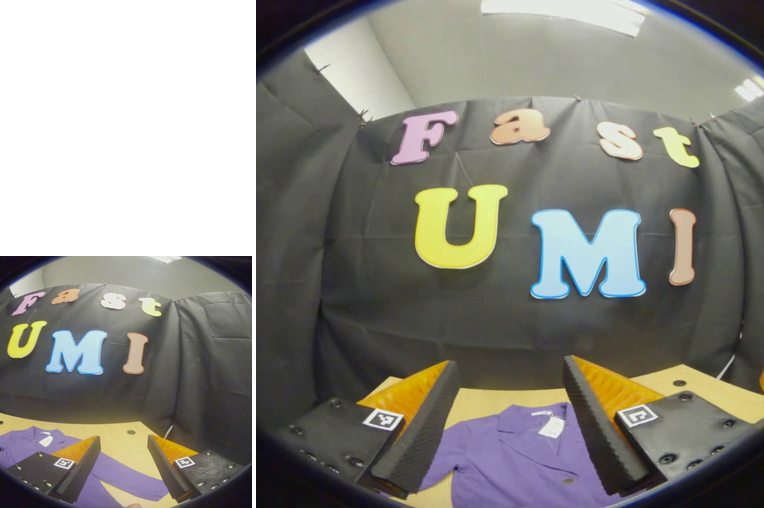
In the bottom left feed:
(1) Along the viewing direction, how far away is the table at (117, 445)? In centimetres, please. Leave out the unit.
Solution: 44.4
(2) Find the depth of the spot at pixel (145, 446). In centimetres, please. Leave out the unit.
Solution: 45.0
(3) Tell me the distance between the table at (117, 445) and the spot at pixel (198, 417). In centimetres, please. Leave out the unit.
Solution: 51.5
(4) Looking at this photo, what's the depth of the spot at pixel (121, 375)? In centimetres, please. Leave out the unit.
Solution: 66.7
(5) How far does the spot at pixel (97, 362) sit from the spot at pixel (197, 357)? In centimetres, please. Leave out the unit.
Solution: 64.5
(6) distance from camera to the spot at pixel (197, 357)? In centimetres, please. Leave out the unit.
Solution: 63.3
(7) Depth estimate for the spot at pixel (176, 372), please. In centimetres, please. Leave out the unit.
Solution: 72.2
